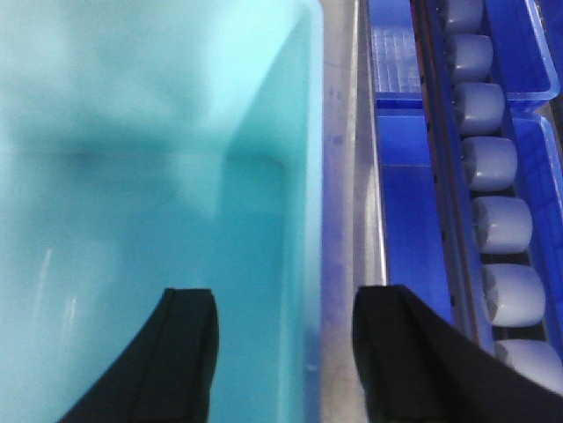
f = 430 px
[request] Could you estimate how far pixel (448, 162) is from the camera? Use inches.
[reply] 9.5 in
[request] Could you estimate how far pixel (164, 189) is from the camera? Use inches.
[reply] 8.8 in
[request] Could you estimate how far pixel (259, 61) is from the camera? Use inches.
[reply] 7.5 in
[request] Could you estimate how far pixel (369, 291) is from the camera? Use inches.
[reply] 4.2 in
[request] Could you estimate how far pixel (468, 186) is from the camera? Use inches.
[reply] 9.1 in
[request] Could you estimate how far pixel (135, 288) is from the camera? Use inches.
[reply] 8.2 in
